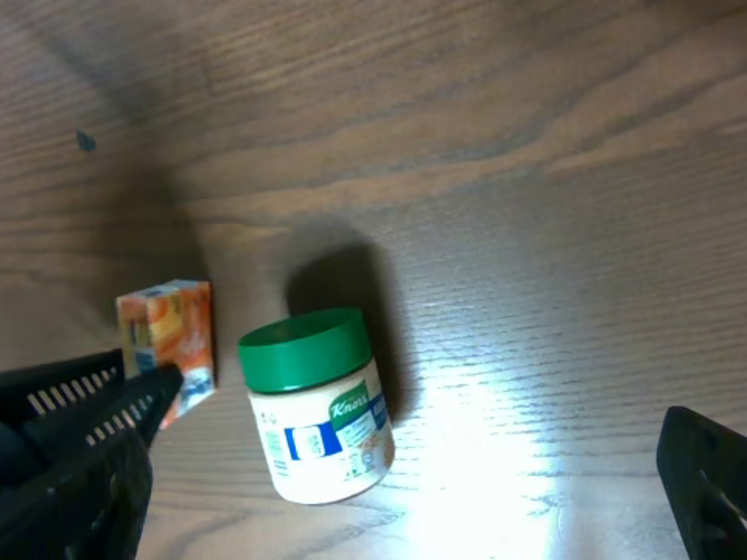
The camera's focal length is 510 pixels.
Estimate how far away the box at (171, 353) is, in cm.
27.5
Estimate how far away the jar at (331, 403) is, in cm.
24.5
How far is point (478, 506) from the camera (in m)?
0.289
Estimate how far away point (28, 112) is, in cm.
32.2
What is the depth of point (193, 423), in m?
0.335
